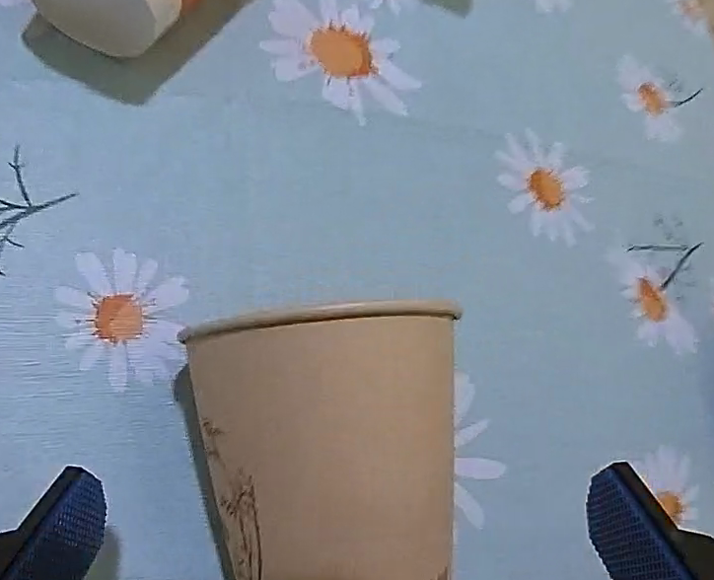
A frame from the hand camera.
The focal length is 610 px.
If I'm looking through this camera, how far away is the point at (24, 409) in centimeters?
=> 15 cm
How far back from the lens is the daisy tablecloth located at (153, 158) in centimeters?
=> 18 cm
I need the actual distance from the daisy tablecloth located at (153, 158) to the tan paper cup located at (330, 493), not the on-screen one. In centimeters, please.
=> 12 cm
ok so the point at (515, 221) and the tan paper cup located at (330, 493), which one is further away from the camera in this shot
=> The point at (515, 221)
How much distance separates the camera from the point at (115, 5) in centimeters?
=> 16 cm
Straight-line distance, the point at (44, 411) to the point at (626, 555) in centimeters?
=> 15 cm
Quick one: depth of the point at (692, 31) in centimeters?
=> 39 cm
